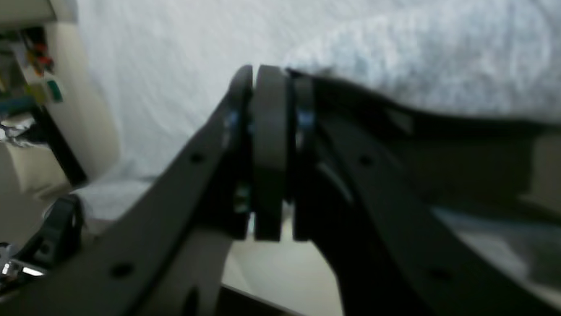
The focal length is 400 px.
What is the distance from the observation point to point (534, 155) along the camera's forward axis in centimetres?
14.0

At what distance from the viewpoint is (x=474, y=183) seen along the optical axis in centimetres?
16.1

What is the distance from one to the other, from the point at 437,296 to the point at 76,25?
631 millimetres

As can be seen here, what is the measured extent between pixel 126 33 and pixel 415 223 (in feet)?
1.39

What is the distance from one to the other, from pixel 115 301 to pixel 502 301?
0.05m

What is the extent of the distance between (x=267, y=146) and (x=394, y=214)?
35 mm

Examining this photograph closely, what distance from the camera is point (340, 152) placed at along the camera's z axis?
0.277ft

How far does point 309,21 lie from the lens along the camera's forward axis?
0.691 feet

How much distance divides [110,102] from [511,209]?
501 mm

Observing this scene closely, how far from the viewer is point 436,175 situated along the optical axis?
0.17 m

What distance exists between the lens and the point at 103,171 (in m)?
0.81

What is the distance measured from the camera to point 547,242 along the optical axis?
0.14m

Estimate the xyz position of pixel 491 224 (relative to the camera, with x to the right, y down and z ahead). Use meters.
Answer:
(0.082, 0.026, 0.156)

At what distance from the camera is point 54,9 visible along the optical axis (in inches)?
24.94

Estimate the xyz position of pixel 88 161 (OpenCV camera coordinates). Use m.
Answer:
(-0.425, 0.007, 0.877)

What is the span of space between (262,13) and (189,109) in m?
0.15

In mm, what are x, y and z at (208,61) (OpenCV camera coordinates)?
(-56, -76, 307)

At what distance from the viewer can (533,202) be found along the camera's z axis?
147 mm
